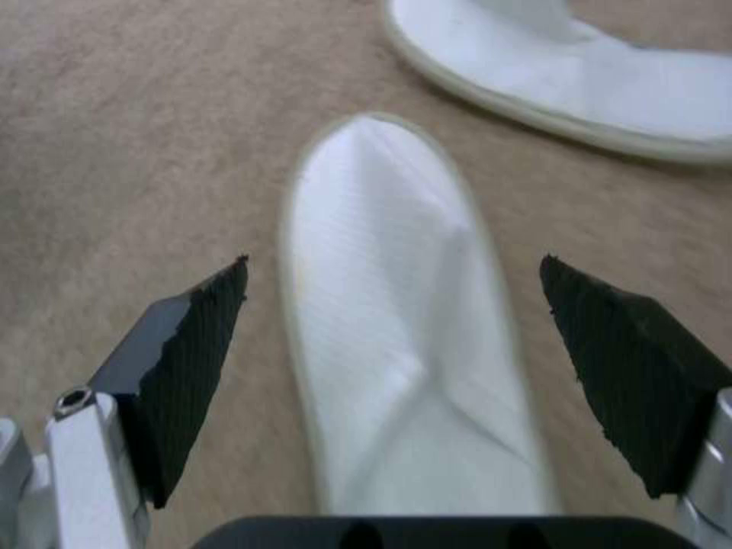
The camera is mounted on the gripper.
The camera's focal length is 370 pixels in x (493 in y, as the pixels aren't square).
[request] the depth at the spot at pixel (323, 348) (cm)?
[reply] 16.4 cm
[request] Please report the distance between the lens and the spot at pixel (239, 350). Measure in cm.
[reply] 17.9 cm
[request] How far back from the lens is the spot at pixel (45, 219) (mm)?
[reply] 235 mm
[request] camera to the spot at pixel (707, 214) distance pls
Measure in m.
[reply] 0.184 m
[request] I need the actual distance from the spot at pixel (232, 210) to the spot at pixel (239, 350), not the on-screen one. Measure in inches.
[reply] 2.9 in
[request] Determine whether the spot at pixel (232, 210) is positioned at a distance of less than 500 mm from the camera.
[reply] yes
